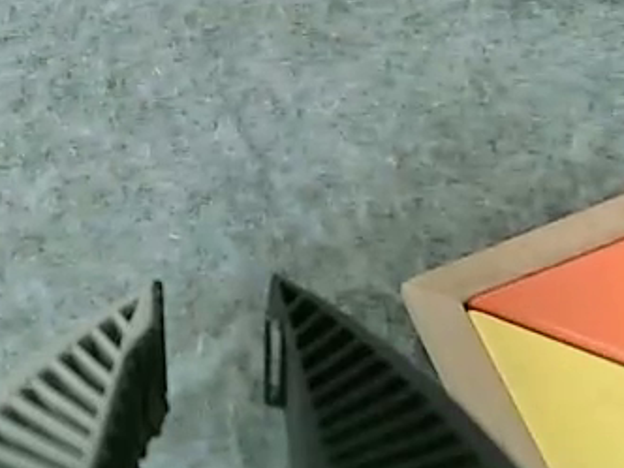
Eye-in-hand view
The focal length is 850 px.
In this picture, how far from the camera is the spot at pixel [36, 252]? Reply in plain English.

From the look of it, the spot at pixel [36, 252] is 7.6 in from the camera.

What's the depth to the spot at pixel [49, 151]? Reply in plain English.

The spot at pixel [49, 151] has a depth from the camera of 8.0 in.

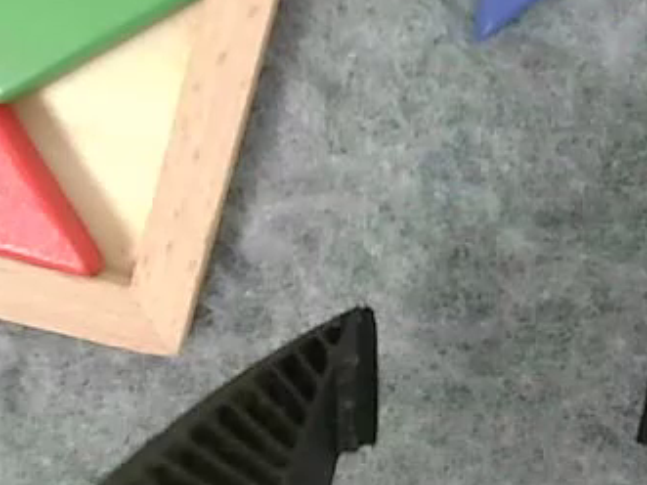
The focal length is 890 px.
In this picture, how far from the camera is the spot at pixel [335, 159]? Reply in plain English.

From the look of it, the spot at pixel [335, 159] is 6.0 in from the camera.

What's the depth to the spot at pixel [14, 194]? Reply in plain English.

The spot at pixel [14, 194] has a depth from the camera of 5.5 in.

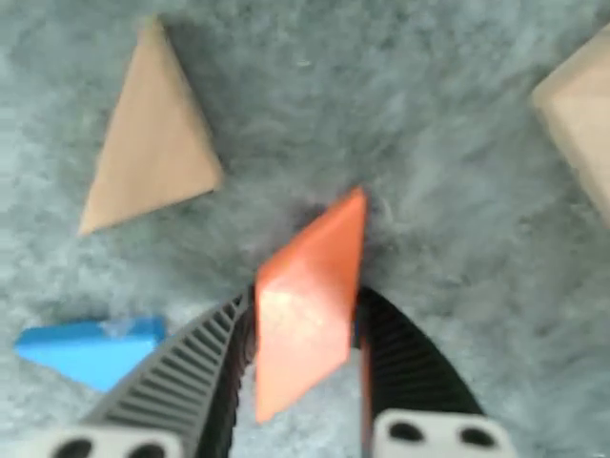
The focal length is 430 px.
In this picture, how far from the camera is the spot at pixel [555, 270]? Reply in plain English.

From the look of it, the spot at pixel [555, 270] is 4.6 in from the camera.

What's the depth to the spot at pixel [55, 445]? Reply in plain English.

The spot at pixel [55, 445] has a depth from the camera of 2.7 in.

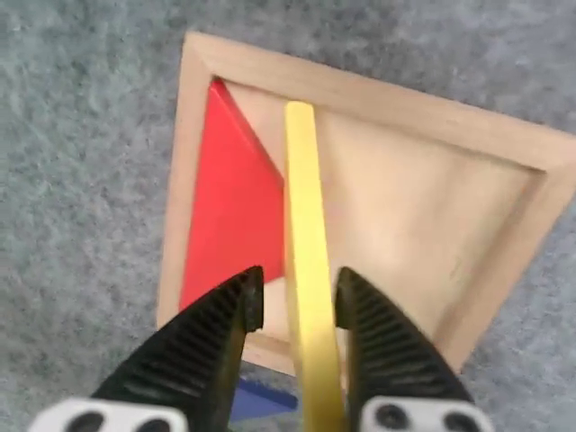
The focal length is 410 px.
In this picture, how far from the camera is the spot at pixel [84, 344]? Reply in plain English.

From the look of it, the spot at pixel [84, 344] is 8.2 in from the camera.

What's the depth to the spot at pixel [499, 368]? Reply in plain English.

The spot at pixel [499, 368] has a depth from the camera of 7.4 in.

